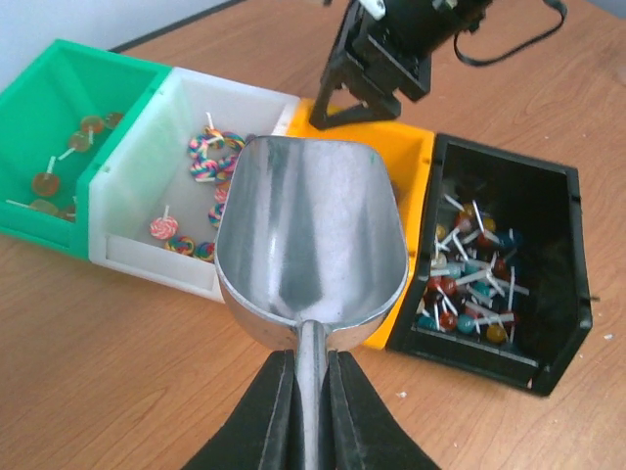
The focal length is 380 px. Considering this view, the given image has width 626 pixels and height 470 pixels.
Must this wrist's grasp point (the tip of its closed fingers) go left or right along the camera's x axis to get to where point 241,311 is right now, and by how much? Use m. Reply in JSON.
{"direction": "left", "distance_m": 0.019}

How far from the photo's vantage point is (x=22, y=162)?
0.349 meters

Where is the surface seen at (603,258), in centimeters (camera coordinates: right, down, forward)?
(28.4, 2.1, 36.5)

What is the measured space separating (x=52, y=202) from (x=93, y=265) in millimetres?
83

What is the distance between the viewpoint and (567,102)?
474 mm

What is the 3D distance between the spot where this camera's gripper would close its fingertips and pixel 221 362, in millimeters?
224

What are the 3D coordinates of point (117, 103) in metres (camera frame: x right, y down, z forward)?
(-0.195, -0.136, 0.387)

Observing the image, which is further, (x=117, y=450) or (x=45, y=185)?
(x=45, y=185)

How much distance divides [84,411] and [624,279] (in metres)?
0.475

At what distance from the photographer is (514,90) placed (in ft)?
1.569

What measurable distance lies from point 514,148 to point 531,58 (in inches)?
7.04

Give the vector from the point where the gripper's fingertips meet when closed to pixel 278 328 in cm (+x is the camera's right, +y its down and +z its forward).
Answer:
(-0.9, -1.1, 0.2)

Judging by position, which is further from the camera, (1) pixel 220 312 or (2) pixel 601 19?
(2) pixel 601 19

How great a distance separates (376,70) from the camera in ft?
0.855

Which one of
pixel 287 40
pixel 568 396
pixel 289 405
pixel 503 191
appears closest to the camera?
pixel 289 405

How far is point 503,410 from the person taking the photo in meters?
0.293

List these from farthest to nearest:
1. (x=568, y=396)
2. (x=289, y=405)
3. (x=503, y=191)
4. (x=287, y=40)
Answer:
(x=287, y=40)
(x=503, y=191)
(x=568, y=396)
(x=289, y=405)

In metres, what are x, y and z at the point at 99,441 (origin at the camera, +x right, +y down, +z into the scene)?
(-0.149, 0.144, 0.268)

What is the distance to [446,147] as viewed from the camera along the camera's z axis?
0.323m

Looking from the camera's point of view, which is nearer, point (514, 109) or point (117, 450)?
point (117, 450)

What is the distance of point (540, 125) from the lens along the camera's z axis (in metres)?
0.450

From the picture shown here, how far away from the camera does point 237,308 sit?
104 millimetres

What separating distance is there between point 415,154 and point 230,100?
175 millimetres

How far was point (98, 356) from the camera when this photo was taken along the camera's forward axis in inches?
11.63

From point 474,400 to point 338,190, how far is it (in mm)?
243

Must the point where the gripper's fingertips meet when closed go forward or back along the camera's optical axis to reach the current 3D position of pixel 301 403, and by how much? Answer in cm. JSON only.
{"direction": "back", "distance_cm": 2.2}

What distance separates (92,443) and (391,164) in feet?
1.052
